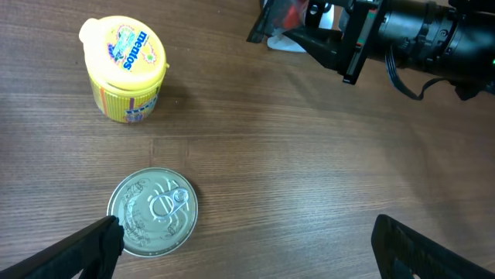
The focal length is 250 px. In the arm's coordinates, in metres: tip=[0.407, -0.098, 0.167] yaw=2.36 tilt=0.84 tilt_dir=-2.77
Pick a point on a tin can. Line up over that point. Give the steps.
Tin can: at (151, 212)
Where the gripper would land: (177, 219)
Offset right in the image ~ -0.023 m
Offset up in the image ~ 0.006 m
Image right, in the arm's axes = (cos(yaw), sin(yaw)) = (cos(2.36), sin(2.36)) = (-0.710, 0.704)
Image up, in the arm's axes = (-sin(yaw), cos(yaw)) = (-0.704, -0.710)
Move = offset right * image right + offset up * image up = -0.023 * (-0.710, 0.704) + 0.006 * (-0.704, -0.710) = (0.012, -0.020) m
Target = tip + move = (0.407, -0.098) + (0.012, -0.020) = (0.419, -0.118) m
Length of the move = sqrt(0.012**2 + (-0.020)**2) = 0.023 m
Lined up before moving (within 0.02 m)? 0.023 >= 0.02, so no
